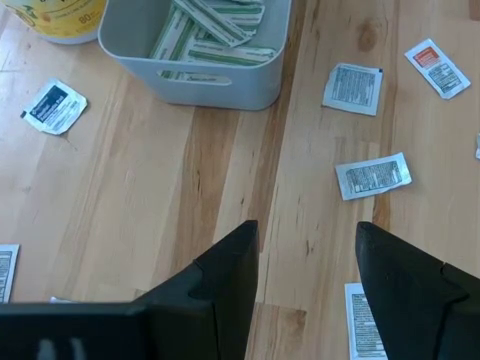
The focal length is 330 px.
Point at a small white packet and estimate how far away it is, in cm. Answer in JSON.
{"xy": [427, 58], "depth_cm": 31.2}
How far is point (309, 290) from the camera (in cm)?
26.5
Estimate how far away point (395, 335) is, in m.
0.079
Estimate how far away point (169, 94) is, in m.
0.286
